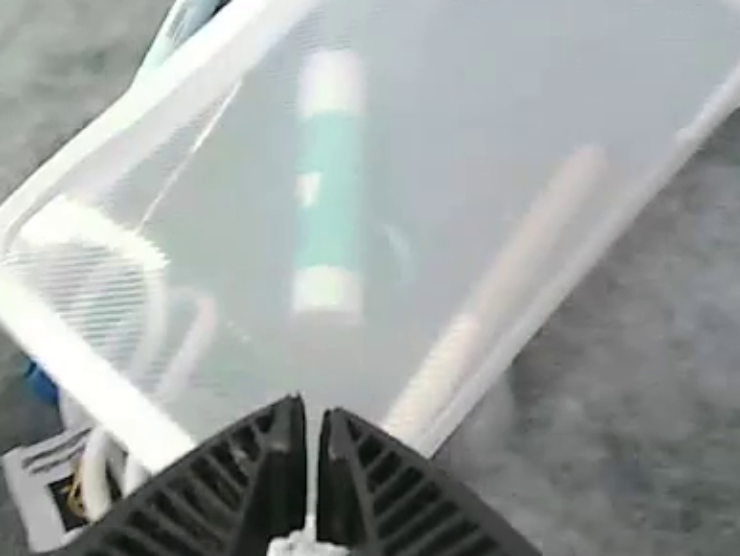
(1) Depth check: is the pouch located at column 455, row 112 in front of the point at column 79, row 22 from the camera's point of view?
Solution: Yes.
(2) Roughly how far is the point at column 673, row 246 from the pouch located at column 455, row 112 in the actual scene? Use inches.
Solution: 2.8
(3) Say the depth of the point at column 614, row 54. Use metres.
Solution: 0.249
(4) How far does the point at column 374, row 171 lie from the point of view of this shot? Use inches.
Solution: 9.2
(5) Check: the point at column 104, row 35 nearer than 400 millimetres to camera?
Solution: Yes.
